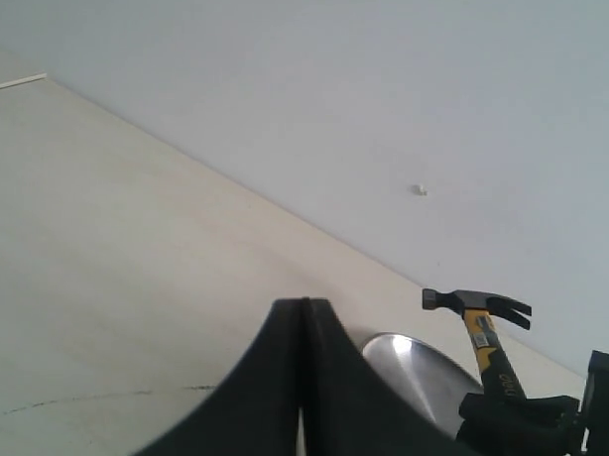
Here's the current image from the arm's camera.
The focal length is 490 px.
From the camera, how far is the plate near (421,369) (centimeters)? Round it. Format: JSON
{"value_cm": 53}
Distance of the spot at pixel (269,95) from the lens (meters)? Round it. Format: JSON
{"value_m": 0.63}
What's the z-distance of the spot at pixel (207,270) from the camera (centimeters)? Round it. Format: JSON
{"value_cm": 49}
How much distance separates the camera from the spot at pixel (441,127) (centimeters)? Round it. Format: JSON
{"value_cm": 62}
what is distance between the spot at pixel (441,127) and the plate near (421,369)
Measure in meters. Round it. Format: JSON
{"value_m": 0.30}
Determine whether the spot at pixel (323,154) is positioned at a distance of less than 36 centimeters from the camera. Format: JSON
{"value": false}
